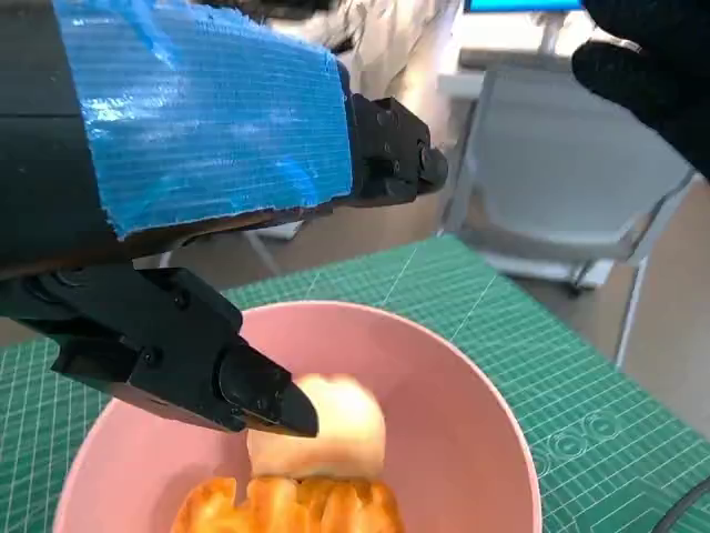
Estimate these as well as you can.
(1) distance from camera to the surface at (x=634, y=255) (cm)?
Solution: 101.1 centimetres
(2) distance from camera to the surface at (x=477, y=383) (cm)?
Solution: 22.8 centimetres
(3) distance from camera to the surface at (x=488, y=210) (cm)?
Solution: 102.4 centimetres
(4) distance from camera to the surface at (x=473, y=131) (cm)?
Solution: 93.3 centimetres
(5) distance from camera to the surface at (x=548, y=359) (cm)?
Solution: 35.6 centimetres
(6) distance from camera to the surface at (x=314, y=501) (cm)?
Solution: 20.2 centimetres
